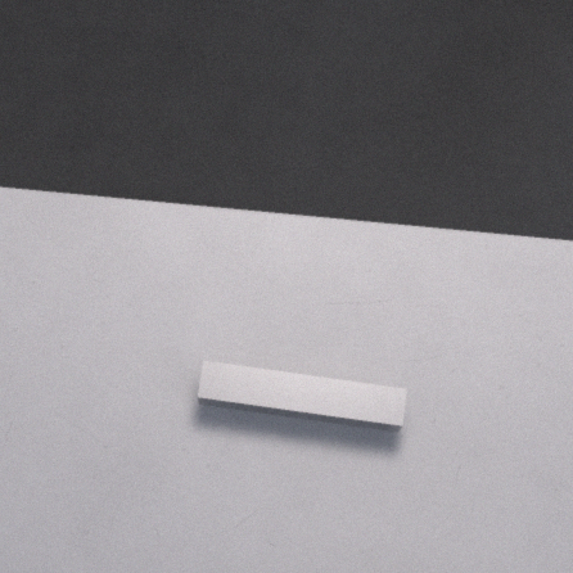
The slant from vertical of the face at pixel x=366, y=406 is 90 deg.
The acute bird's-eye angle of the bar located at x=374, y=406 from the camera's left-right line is 8 deg.
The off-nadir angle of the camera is 17 deg.
